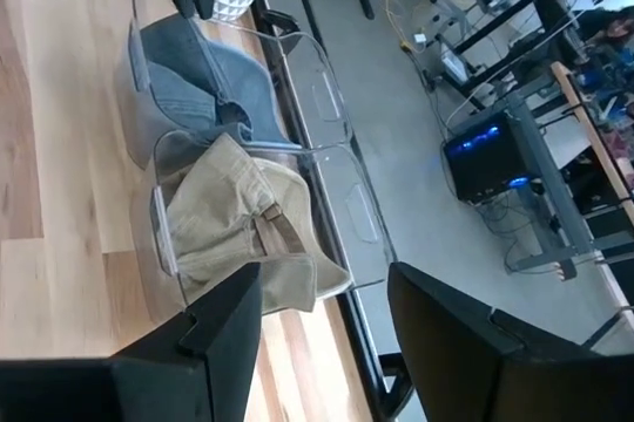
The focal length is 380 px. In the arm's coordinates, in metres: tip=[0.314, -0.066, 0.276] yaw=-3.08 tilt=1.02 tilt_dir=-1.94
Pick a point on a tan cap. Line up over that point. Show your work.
Tan cap: pixel (236, 223)
Going straight down, the gripper lands at: (116, 380)
Offset right in the image ≈ 0.072 m
Offset up in the image ≈ 0.149 m
Image right, in the arm's axes = (cos(yaw), sin(yaw)) = (cos(-3.08), sin(-3.08)) = (-0.998, -0.062)
Image up, in the arm's axes = (-sin(yaw), cos(yaw)) = (0.062, -0.998)
Move = offset right × image right + offset up × image up = 0.072 × (-0.998, -0.062) + 0.149 × (0.062, -0.998) = (-0.063, -0.153) m
New position = tip + move = (0.314, -0.066) + (-0.063, -0.153) = (0.251, -0.219) m
Distance to move = √((-0.063)² + (-0.153)²) = 0.165 m
Lined up before moving (within 0.02 m)? 0.165 ≥ 0.02, so no
